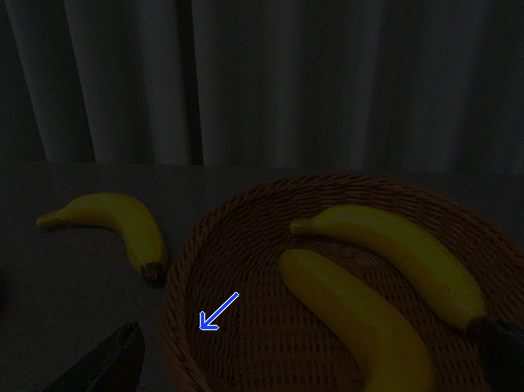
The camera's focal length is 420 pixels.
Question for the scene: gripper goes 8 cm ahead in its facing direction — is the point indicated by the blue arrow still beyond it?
yes
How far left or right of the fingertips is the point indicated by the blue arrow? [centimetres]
4.9 cm to the left
